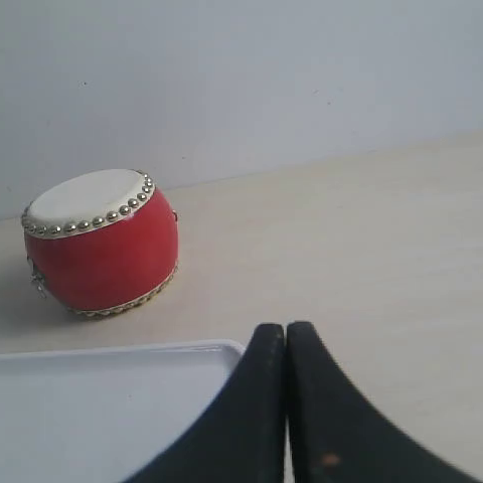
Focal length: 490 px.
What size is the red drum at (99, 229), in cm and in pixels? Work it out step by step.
Real size ≈ 14.0 cm
Edges: (86, 174), (120, 311)
Apparent size = √((120 − 86)² + (311 − 174)²) = 141 px
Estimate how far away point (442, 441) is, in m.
0.300
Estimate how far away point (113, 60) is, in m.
0.622
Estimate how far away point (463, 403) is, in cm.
32.1
